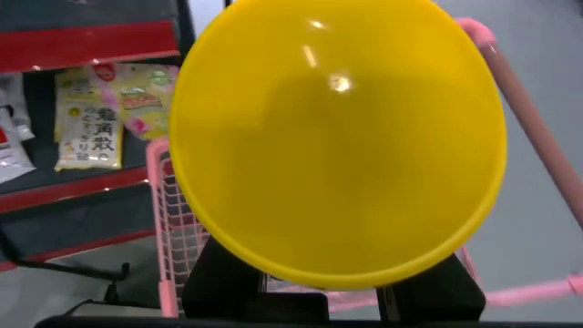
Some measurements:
The distance between the lens and the point at 115,109 is 63.5 cm.
The point at 28,137 has a depth from the camera of 67.5 cm.
Between the point at 545,68 and the point at 117,296, the one that lies farther from the camera is the point at 545,68.
The estimated depth of the point at 138,112 from the camera is 64.4 cm.
The point at 47,297 is at a depth of 103.1 cm.
The scene depth at the point at 569,40 is 195.5 cm.
The vector from the point at 117,296 to the point at 28,137 has a length of 62.4 cm.
The vector from the point at 138,112 to the point at 569,40 has a length of 260.7 cm.
